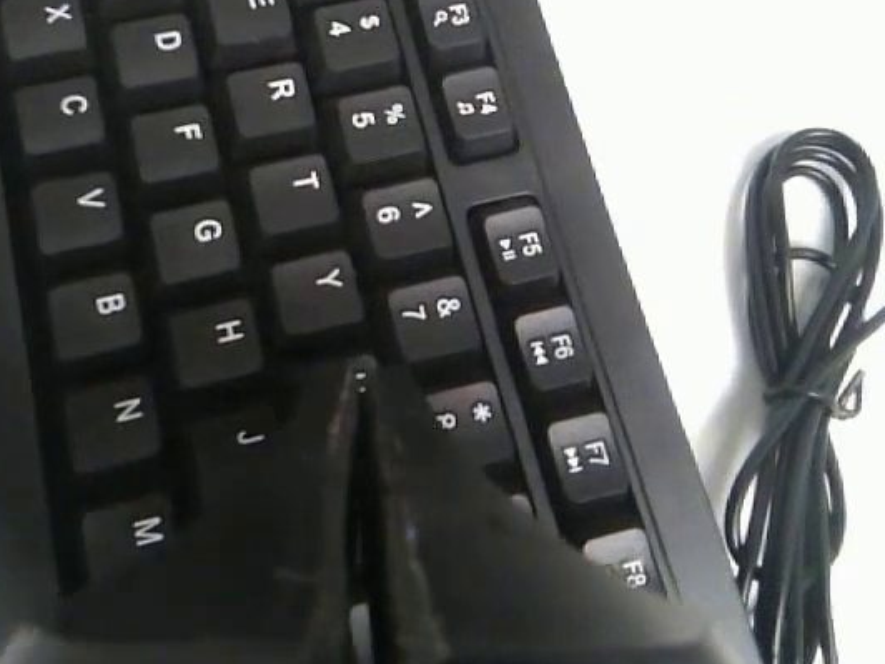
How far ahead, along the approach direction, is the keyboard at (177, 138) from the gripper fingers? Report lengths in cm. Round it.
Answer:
5
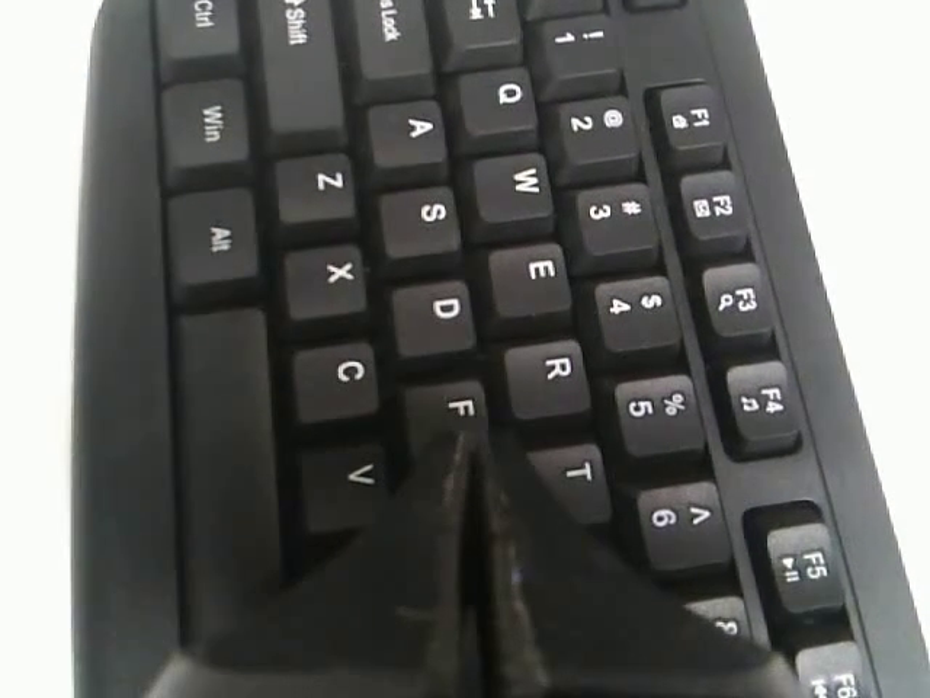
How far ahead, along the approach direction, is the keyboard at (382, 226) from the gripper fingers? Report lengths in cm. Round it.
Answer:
3
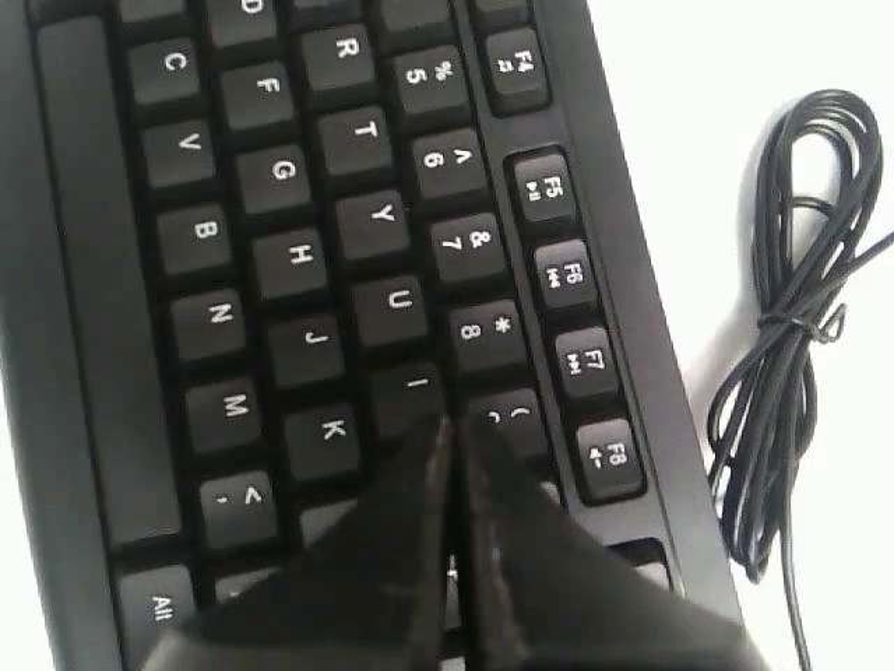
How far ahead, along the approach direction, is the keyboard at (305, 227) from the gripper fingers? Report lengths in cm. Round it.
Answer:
4
